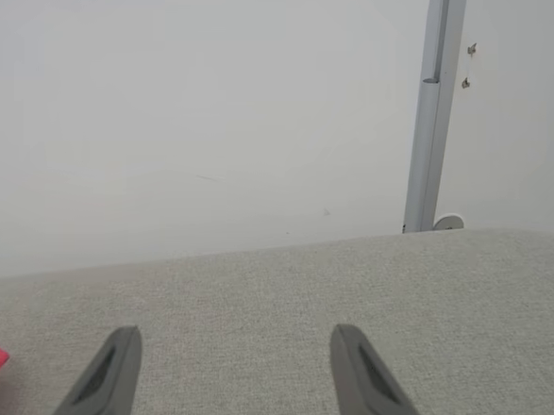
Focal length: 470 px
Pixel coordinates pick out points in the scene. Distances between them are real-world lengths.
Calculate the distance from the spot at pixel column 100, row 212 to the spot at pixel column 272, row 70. Estimated: 27.0 cm.
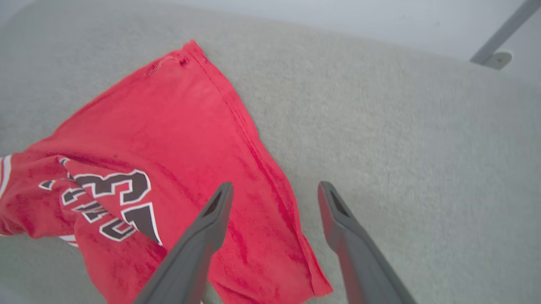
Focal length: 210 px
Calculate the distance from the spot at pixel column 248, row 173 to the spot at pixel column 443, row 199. Estimated: 21.4 cm.
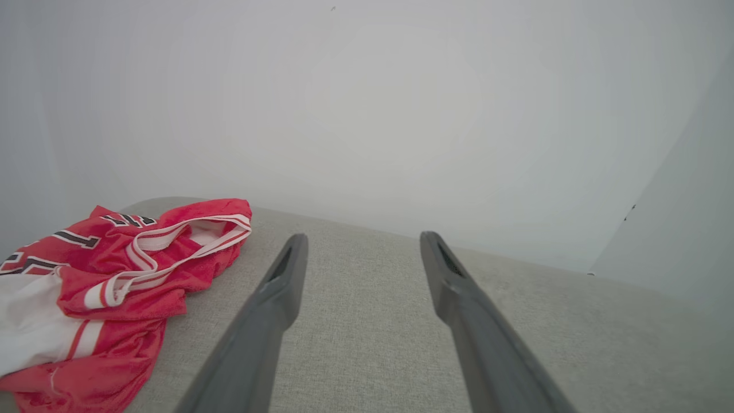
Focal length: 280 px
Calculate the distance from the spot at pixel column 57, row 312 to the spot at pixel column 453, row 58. Estimated: 61.7 cm.
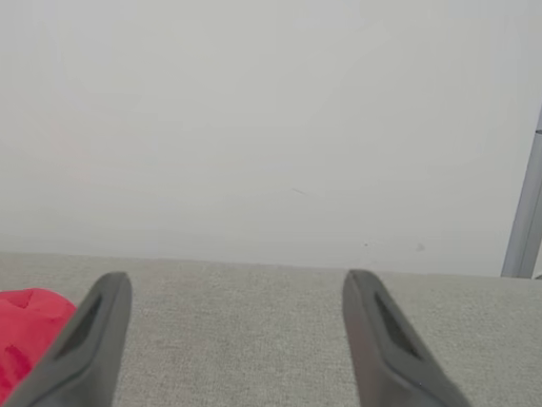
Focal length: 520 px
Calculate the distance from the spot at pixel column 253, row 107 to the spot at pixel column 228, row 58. Estimated: 6.1 cm.
